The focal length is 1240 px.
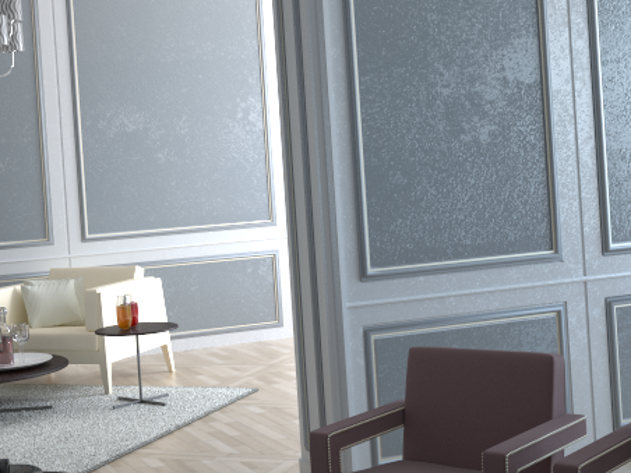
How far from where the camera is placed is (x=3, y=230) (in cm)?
737

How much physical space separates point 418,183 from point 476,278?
413mm

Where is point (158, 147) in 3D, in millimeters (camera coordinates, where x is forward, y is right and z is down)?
(7737, -989, -562)

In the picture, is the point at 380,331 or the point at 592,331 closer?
the point at 380,331

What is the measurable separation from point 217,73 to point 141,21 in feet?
1.93

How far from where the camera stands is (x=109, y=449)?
5182 mm

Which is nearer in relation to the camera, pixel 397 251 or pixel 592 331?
pixel 397 251

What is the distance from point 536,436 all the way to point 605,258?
1748 millimetres

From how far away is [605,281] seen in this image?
15.4 feet

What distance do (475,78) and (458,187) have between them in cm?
40

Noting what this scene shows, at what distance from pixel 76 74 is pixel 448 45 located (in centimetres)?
368

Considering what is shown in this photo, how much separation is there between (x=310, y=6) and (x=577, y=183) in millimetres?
1231

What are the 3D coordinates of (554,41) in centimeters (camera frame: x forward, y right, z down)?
(457, 88, -72)

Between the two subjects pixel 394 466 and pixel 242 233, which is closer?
pixel 394 466

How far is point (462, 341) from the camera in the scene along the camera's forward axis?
176 inches

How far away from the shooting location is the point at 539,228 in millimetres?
4573

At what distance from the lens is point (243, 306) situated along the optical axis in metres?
8.00

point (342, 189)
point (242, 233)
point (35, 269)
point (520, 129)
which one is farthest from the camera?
point (242, 233)

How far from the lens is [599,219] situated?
467cm

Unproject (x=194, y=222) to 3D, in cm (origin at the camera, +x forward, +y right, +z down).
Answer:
(785, -77, -9)

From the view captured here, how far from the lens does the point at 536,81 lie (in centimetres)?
455

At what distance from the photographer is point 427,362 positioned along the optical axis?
3483 millimetres

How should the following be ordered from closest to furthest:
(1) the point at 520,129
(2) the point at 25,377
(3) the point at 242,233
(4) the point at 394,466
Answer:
(4) the point at 394,466 → (1) the point at 520,129 → (2) the point at 25,377 → (3) the point at 242,233
